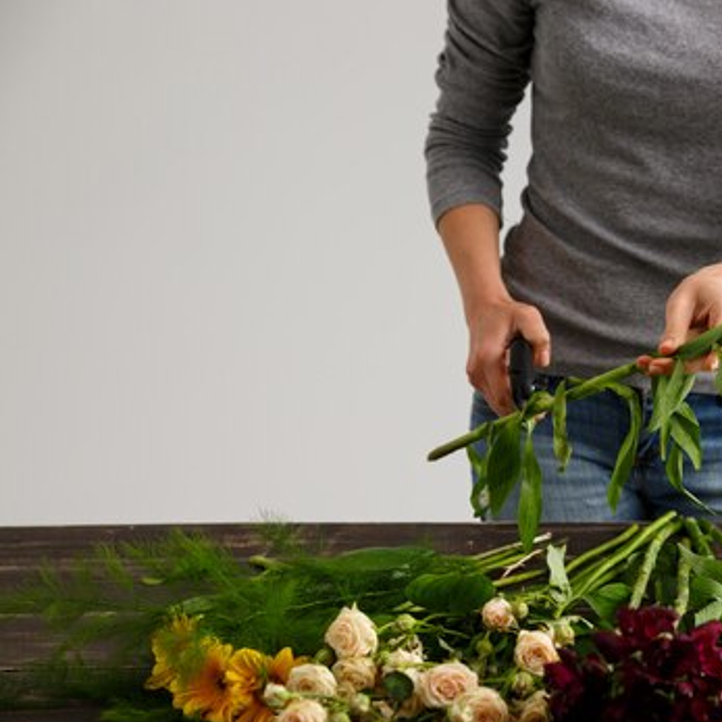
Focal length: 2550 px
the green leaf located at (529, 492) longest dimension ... 0.3 ft
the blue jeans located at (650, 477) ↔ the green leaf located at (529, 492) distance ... 2.0 ft
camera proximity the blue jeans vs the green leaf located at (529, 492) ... the green leaf
